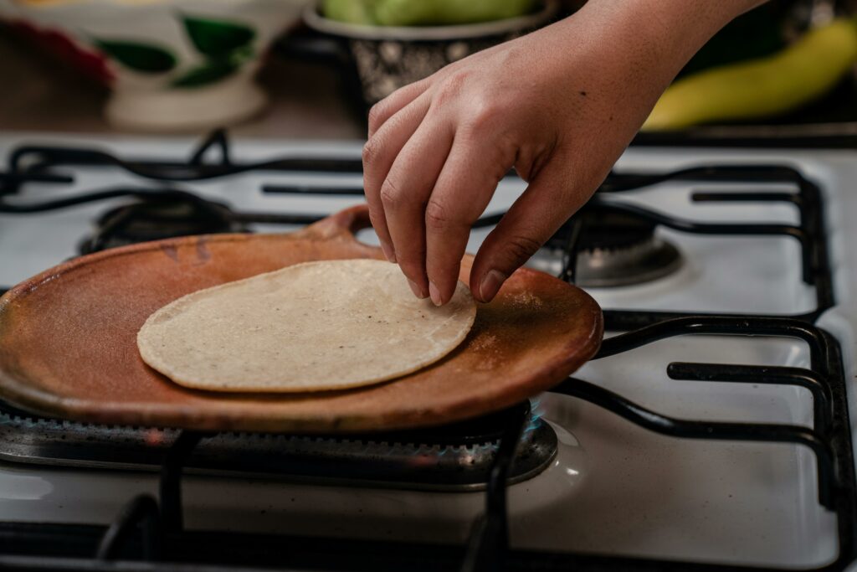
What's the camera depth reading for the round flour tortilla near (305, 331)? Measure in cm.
Roughly 67.1 centimeters

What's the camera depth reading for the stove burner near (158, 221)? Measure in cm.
Roughly 84.4 centimeters

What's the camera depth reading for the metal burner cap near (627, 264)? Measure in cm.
Roughly 80.1 centimeters

